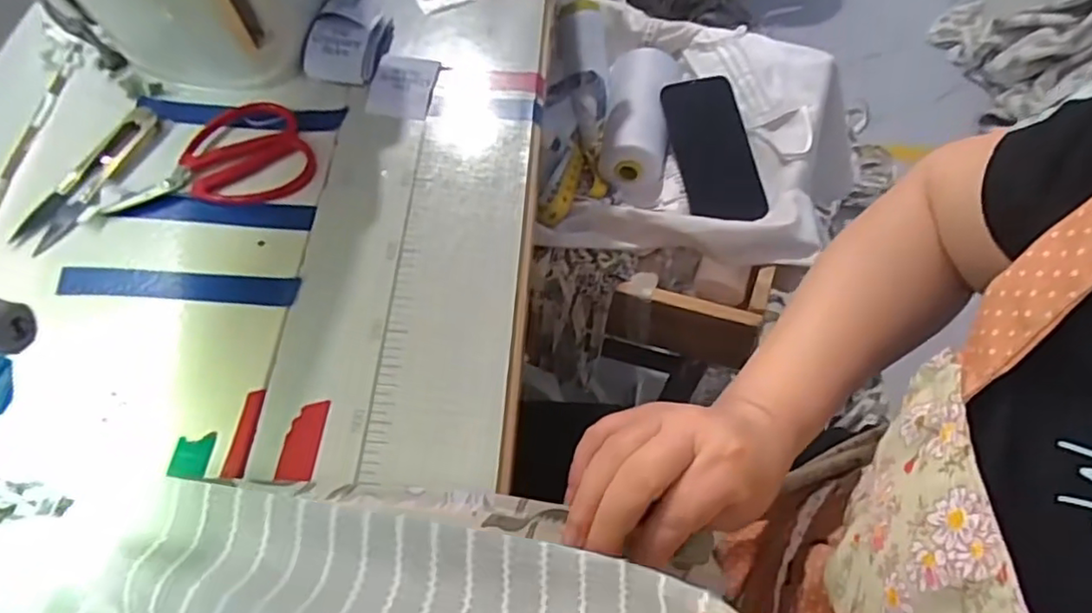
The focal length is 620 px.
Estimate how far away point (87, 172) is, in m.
0.35
